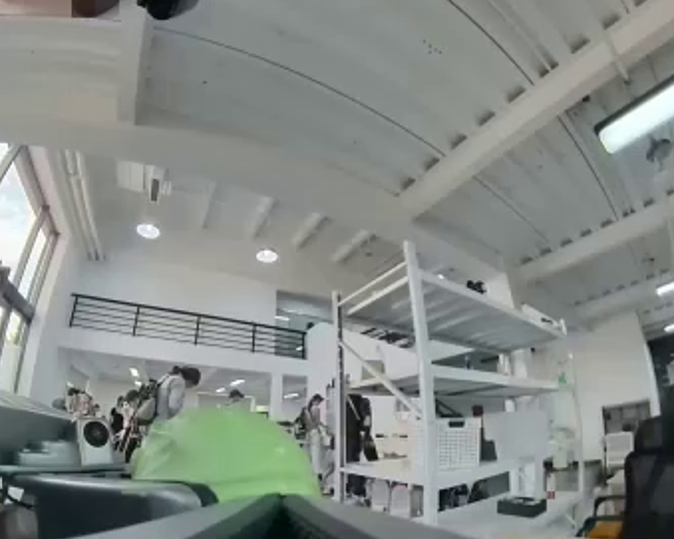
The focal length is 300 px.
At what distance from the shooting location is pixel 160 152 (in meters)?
1.573

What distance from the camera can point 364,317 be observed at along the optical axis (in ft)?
5.946

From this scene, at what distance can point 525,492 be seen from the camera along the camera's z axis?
200.7cm

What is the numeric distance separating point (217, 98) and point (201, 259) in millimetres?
6143

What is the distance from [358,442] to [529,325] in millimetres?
2380

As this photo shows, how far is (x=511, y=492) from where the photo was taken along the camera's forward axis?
2.087m

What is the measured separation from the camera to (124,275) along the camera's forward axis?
19.998 feet

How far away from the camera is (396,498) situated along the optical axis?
3.580 ft

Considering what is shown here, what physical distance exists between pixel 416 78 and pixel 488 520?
98.64 inches

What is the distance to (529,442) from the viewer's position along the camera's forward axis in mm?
1291

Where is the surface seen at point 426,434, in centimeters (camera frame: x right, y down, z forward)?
(34.7, 58.0, 98.1)

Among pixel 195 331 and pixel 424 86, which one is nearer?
pixel 424 86

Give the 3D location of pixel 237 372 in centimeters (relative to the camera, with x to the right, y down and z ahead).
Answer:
(-244.6, 251.8, 682.2)

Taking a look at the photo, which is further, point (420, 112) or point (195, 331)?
point (195, 331)

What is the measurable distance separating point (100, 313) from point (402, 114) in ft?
23.242

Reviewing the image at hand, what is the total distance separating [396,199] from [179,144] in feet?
5.200

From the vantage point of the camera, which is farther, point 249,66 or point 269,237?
point 269,237

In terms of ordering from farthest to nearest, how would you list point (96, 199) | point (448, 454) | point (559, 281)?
point (96, 199) > point (559, 281) > point (448, 454)

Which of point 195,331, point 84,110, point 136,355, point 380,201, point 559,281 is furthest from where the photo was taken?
point 195,331

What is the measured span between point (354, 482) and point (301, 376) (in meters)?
4.409

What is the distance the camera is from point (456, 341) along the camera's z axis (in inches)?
92.37

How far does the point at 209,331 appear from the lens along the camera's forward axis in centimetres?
676.0

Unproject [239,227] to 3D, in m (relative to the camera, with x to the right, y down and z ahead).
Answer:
(-1.997, -0.924, 6.156)
